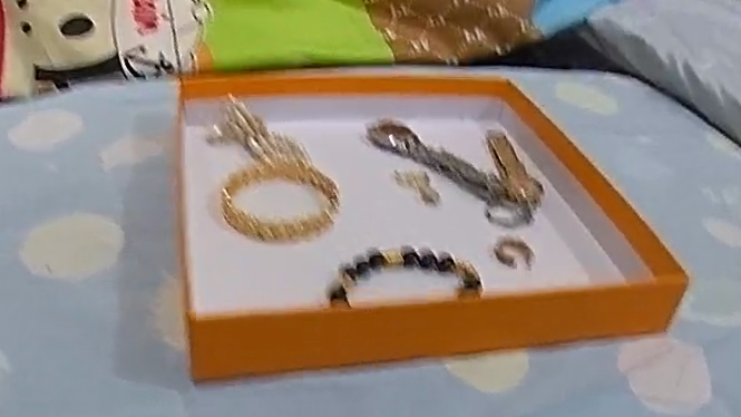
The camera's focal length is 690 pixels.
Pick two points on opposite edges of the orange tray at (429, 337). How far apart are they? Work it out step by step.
True size ≈ 21.8 cm
Edges: (179, 230), (639, 213)
Apparent size = √((639 - 179)² + (230 - 213)²) = 460 px
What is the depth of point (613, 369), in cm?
26.5
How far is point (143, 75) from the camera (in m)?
0.466
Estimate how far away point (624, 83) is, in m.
0.517
